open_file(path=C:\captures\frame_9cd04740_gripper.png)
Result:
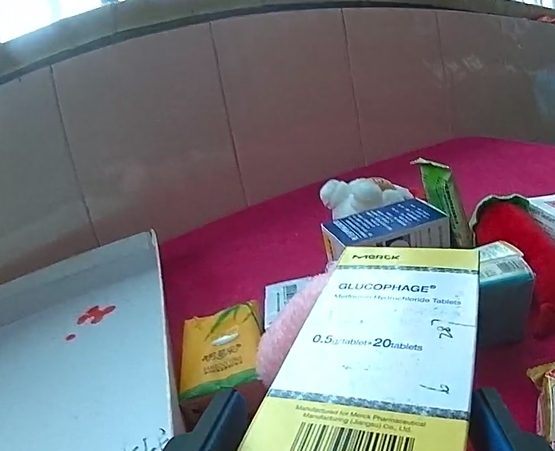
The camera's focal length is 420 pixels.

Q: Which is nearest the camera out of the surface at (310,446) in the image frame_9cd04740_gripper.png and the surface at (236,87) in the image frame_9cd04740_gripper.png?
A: surface at (310,446) in the image frame_9cd04740_gripper.png
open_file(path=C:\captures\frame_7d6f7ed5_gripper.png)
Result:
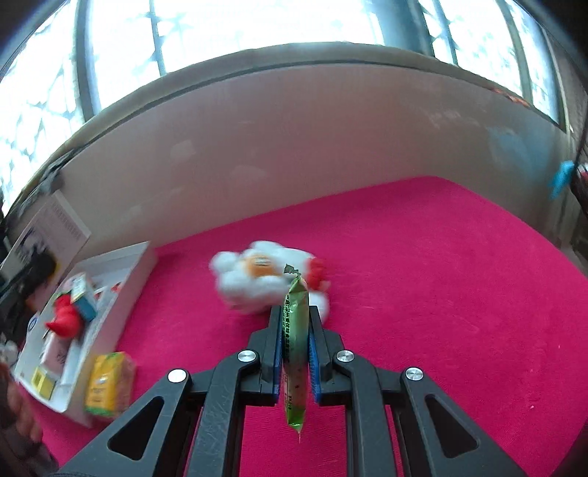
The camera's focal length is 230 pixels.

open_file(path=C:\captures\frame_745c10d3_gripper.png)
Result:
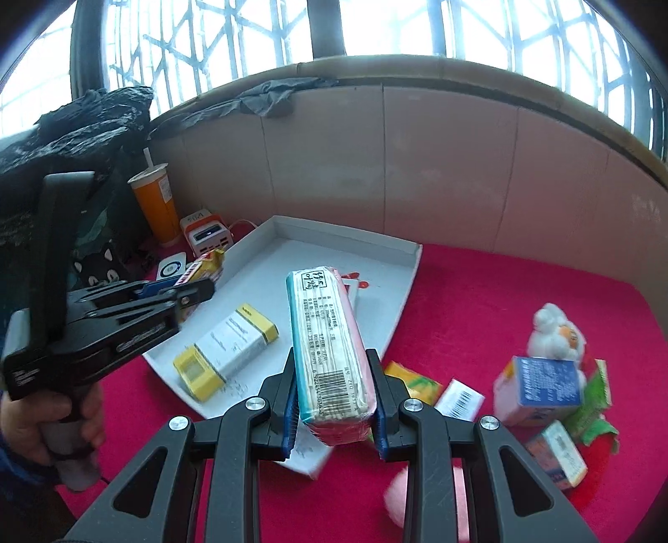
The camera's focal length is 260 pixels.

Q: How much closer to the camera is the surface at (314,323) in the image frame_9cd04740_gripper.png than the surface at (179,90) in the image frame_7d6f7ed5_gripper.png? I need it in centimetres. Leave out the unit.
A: 15.9
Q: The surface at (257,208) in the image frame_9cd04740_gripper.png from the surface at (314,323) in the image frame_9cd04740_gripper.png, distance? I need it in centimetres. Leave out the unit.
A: 42.0
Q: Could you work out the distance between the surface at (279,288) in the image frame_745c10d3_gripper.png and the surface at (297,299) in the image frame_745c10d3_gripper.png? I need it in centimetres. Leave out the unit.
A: 24.1
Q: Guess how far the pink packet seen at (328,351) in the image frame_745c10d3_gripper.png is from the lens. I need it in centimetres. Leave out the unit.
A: 9.3
